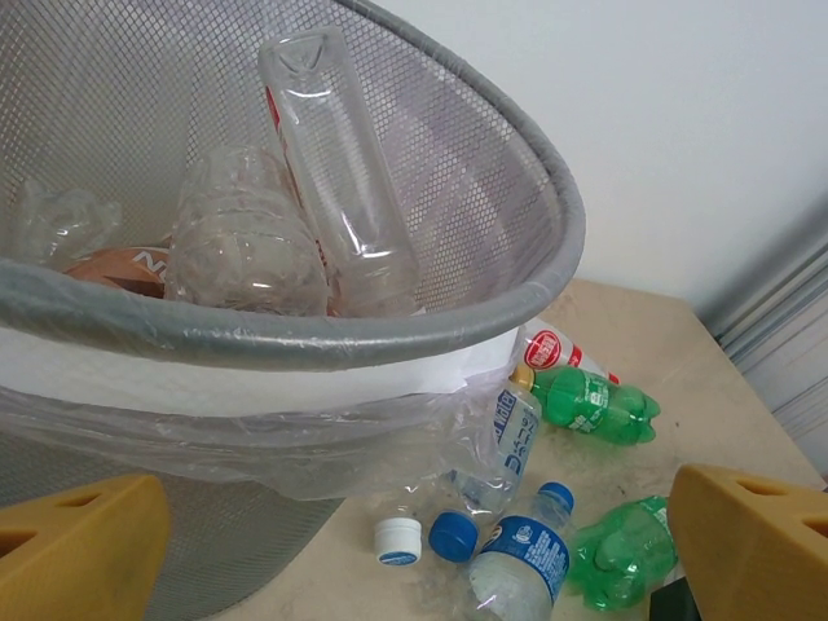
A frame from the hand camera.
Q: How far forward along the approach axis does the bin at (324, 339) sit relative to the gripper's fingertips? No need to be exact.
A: roughly 1 cm
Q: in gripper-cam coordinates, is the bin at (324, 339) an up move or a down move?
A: up
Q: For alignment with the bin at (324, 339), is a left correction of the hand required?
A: yes
